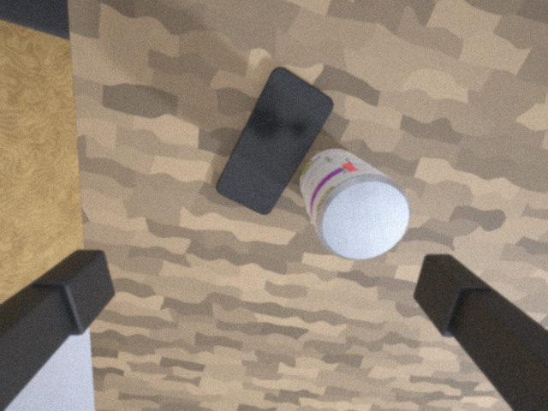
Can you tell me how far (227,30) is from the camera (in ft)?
0.762

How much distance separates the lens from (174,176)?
0.286m

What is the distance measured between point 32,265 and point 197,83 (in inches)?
28.30

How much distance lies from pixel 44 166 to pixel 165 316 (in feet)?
1.753

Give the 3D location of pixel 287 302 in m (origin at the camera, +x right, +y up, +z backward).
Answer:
(0.019, -0.141, -0.364)

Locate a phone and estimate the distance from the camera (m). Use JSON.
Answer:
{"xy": [274, 141], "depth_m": 0.265}

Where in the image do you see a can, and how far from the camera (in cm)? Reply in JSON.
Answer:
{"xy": [354, 205], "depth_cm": 18.5}

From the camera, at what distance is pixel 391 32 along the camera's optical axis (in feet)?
0.777

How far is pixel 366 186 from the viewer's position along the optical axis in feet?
0.589

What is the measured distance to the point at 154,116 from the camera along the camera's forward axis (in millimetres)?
260

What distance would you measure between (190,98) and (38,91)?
1.800 ft

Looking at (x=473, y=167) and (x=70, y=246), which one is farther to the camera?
(x=70, y=246)

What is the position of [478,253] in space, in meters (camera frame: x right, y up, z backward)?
(0.277, -0.064, -0.339)

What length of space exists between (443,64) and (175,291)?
1.358 feet

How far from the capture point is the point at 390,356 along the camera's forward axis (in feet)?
1.365

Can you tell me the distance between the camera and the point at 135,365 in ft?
1.334

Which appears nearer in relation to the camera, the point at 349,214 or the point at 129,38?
the point at 349,214

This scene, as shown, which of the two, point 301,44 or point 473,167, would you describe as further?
point 473,167

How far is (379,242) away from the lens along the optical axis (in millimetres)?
198
